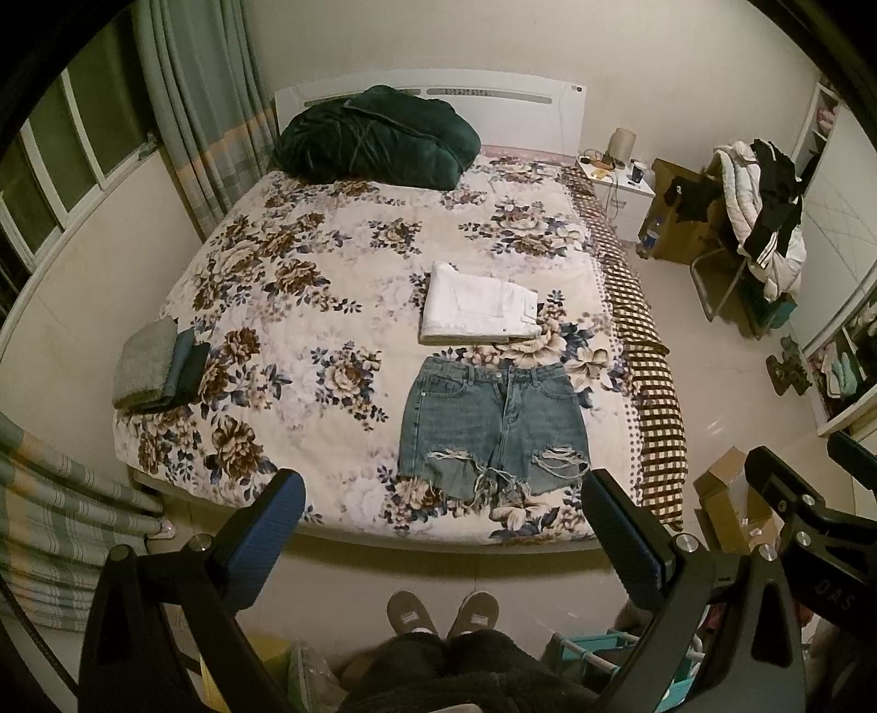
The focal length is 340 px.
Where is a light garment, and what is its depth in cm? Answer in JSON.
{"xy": [473, 307], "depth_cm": 89.6}
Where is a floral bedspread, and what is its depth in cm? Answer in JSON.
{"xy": [306, 293], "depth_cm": 98.0}
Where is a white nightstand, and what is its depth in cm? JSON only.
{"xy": [628, 204], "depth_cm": 162.6}
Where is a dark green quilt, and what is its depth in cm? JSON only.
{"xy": [385, 135], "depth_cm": 122.9}
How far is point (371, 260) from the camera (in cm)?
105.7
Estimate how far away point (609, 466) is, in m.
0.714
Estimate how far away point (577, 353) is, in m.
0.861
